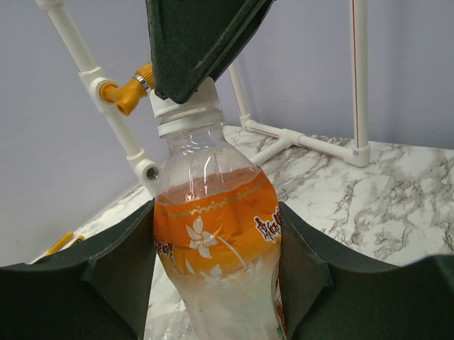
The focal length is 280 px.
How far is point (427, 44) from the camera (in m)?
0.521
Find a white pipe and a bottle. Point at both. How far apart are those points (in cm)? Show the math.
White pipe: pixel (360, 116), depth ≈ 51.4 cm
Bottle: pixel (216, 223), depth ≈ 10.4 cm
Gap across the image ≈ 27.7 cm
Depth gap = 51.4 - 10.4 = 41.0 cm
Total distance = √(gap across the image² + depth gap²) = √(27.7² + 41.0²) = 49.5 cm
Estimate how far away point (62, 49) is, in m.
0.584
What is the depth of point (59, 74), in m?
0.590
